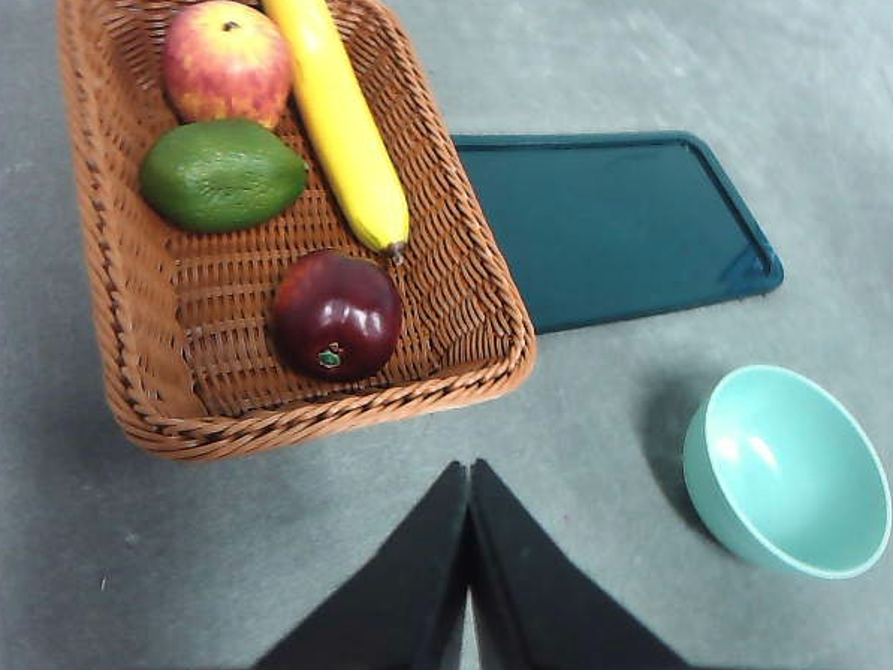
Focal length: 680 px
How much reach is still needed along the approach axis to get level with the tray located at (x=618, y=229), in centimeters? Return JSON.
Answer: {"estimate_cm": 39.0}
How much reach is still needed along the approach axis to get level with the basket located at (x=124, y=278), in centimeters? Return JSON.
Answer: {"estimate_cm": 17.4}
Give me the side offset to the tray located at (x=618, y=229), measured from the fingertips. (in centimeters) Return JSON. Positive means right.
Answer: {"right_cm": 10.9}
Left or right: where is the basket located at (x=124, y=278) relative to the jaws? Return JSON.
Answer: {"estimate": "left"}
